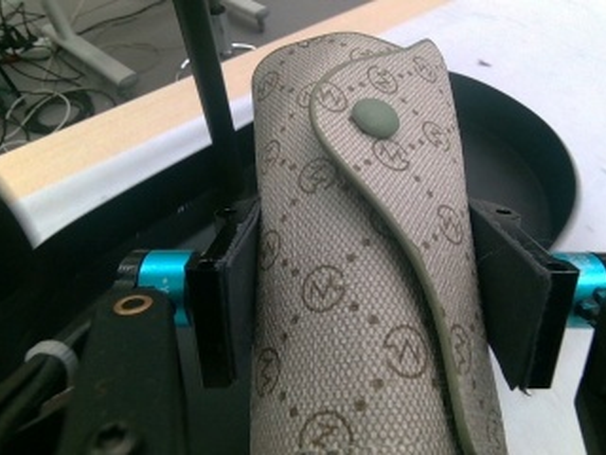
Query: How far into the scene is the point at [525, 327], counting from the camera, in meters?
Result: Estimated at 0.076 meters.
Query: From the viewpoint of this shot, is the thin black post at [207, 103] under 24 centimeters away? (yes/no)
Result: Yes.
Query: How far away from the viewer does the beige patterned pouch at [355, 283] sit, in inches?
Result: The beige patterned pouch at [355, 283] sits about 3.2 inches away.
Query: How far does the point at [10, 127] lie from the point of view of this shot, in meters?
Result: Roughly 1.258 meters.
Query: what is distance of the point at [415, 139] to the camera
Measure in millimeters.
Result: It's about 95 millimeters away.
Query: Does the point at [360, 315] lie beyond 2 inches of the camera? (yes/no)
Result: Yes.
